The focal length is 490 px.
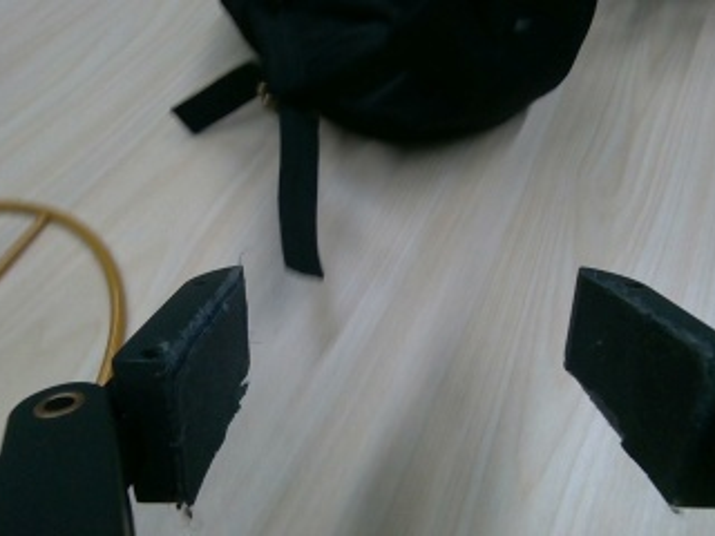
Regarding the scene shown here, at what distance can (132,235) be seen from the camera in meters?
0.216

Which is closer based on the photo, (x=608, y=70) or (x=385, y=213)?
(x=385, y=213)

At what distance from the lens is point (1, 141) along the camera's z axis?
25.1 centimetres

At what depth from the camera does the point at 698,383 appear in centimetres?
6.7

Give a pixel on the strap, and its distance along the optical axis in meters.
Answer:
(300,177), 0.190 meters

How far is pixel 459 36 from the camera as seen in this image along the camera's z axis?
16.4 centimetres

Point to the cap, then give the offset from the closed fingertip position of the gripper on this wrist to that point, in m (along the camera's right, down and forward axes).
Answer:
(407,56), offset (0.006, -0.084, 0.062)

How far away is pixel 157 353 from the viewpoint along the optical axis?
68 mm

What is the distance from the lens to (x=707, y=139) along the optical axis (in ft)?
0.761

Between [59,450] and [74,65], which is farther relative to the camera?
[74,65]

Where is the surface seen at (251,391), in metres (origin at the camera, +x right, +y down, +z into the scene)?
(-0.038, 0.045, 0.177)

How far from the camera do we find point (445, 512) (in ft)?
0.504

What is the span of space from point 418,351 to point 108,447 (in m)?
0.136

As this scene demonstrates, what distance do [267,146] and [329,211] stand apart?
0.171 feet

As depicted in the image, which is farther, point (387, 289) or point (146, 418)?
point (387, 289)

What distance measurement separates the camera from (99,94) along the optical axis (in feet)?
0.873

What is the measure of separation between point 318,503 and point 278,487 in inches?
0.56

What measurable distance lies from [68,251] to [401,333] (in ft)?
0.488

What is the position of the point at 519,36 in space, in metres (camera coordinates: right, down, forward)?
(0.058, -0.083, 0.172)
